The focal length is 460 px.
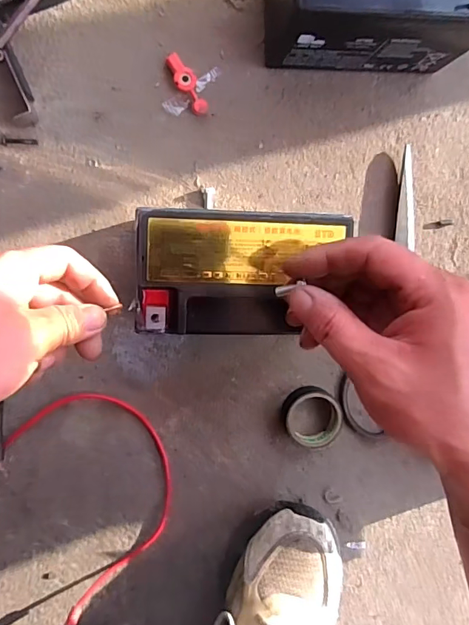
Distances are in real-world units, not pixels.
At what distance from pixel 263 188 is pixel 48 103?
0.18 metres

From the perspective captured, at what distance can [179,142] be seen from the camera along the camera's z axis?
1.204 ft

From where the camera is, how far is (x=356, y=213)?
0.40 metres

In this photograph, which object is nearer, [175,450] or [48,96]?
[48,96]

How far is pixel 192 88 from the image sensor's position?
35.5 cm

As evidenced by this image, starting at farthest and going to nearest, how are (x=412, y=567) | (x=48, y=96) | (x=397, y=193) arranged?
1. (x=412, y=567)
2. (x=397, y=193)
3. (x=48, y=96)

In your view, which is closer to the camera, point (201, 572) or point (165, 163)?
point (165, 163)

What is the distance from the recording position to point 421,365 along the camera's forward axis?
0.21m

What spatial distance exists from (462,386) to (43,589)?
390 millimetres

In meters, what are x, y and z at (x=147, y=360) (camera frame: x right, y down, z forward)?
(-0.075, 0.041, 0.391)

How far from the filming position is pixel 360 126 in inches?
15.31

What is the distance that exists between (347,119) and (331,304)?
8.81 inches

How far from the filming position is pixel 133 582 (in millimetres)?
414

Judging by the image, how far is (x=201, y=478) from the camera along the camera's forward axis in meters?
0.41

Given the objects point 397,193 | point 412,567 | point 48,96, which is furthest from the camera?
point 412,567

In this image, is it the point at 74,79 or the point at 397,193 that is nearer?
the point at 74,79

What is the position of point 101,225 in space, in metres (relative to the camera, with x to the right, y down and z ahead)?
(-0.108, -0.071, 0.368)

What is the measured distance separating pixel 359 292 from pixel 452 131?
22.4 centimetres

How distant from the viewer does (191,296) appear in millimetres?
296

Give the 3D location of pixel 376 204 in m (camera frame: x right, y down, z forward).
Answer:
(0.121, -0.093, 0.398)

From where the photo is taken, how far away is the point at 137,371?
390mm

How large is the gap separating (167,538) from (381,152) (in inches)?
15.16

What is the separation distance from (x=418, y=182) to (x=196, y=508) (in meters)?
0.35
